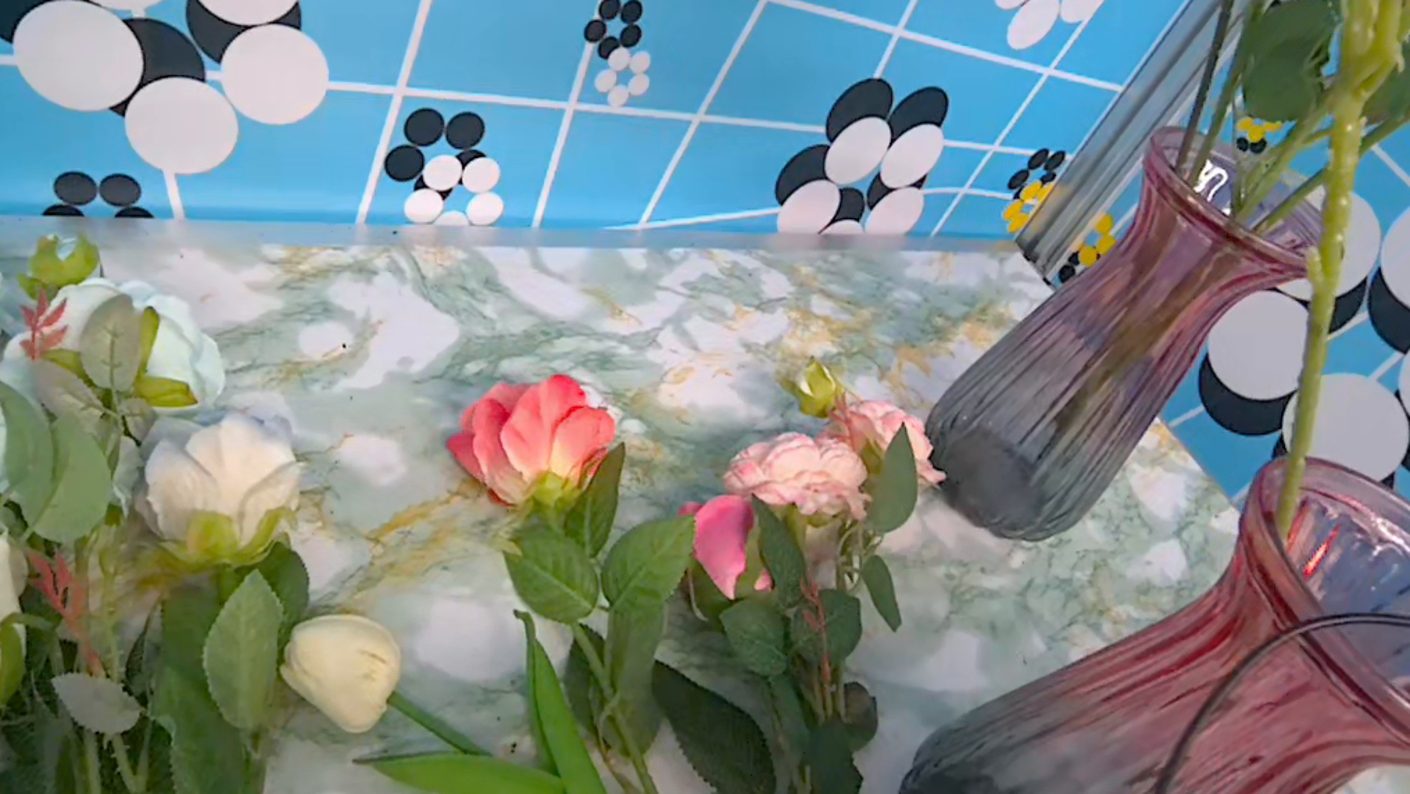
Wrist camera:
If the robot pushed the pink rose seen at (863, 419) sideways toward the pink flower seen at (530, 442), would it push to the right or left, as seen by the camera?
Left.

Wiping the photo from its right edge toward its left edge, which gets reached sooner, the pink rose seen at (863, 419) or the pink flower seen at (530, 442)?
The pink rose.

